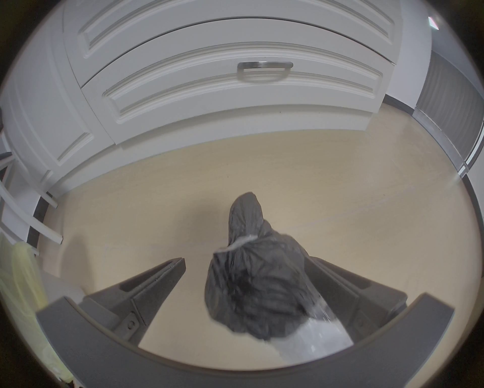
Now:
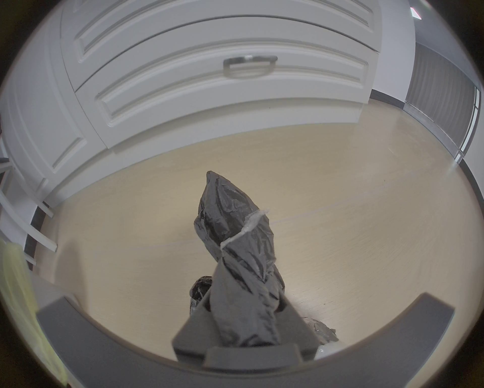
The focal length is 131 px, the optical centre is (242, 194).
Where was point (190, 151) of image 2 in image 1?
[199, 150]
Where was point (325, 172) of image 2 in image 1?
[328, 183]
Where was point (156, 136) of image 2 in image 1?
[165, 133]
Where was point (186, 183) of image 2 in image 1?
[196, 184]
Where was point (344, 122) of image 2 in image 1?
[353, 130]
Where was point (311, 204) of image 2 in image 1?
[312, 215]
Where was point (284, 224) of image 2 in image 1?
[286, 232]
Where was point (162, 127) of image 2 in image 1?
[171, 125]
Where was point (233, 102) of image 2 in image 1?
[245, 105]
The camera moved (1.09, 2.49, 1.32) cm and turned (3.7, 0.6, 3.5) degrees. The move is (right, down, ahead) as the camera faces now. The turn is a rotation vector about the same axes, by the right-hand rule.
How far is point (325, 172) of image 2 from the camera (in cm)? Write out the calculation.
In image 1: (328, 183)
Lens distortion: too large to triangulate
Depth by eye ≈ 21.6 cm
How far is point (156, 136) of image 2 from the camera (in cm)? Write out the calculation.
In image 1: (165, 133)
Lens distortion: too large to triangulate
Depth by eye ≈ 27.5 cm
